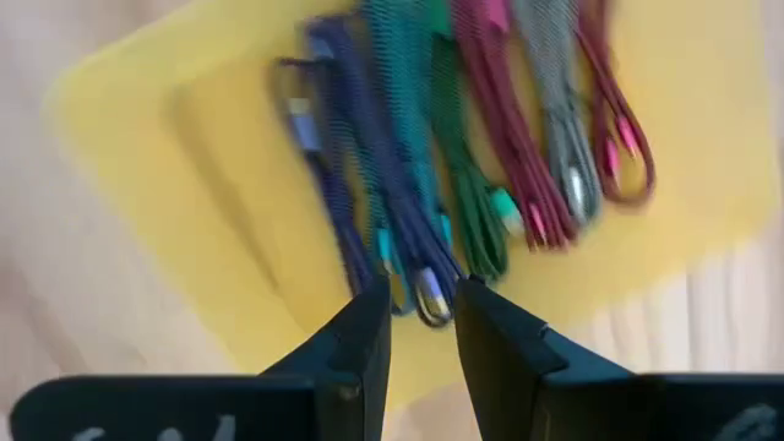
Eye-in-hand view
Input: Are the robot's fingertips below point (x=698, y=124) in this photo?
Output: yes
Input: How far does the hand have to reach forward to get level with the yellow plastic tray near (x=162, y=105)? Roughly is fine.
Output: ~107 millimeters
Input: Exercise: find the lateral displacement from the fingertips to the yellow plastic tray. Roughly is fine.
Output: 123 millimeters left
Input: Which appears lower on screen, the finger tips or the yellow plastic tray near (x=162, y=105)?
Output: the finger tips
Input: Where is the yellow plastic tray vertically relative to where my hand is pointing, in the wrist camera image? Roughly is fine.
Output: 43 millimeters up
